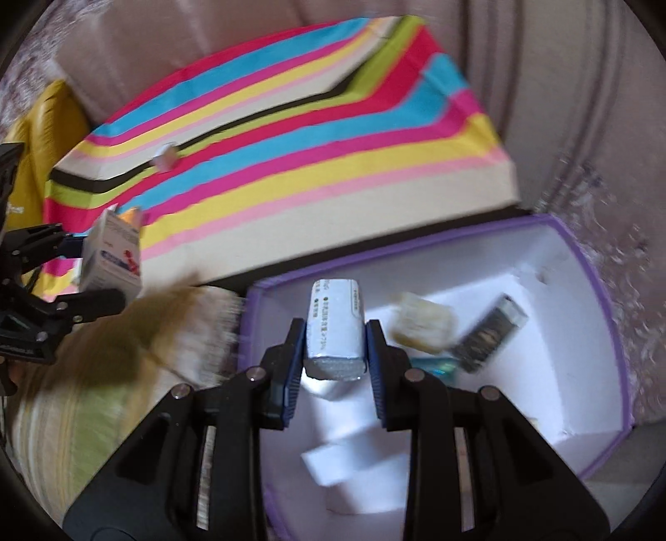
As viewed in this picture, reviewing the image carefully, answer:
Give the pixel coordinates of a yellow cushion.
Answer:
(37, 137)

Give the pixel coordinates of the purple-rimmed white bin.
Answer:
(565,291)

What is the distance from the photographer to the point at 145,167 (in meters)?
0.42

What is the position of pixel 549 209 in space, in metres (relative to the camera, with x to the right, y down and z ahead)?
(0.837, -0.200, 0.733)

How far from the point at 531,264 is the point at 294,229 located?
27.6 centimetres

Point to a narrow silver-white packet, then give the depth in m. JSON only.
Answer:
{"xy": [335, 324], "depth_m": 0.109}

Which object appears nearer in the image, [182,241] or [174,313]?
[174,313]

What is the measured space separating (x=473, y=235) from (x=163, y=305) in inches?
10.35

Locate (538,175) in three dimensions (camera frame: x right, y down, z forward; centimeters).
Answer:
(73.2, -30.8, 67.7)

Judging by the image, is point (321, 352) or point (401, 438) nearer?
point (321, 352)

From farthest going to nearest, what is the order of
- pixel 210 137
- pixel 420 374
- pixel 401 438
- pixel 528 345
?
pixel 210 137 > pixel 528 345 > pixel 401 438 > pixel 420 374

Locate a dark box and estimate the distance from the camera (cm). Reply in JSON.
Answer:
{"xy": [491, 333], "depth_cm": 21.3}

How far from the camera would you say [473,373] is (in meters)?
0.23

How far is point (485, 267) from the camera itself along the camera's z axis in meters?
0.25

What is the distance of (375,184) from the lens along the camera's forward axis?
0.831 ft

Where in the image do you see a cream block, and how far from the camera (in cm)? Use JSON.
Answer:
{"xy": [423, 326], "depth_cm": 24.3}

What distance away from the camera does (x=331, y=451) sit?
16.0 cm

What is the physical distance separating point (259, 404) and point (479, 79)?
67.9cm

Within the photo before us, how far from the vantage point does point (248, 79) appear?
480 millimetres

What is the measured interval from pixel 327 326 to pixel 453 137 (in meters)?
0.30

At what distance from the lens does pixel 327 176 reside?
27.1 centimetres

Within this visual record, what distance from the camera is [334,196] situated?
25.2 cm
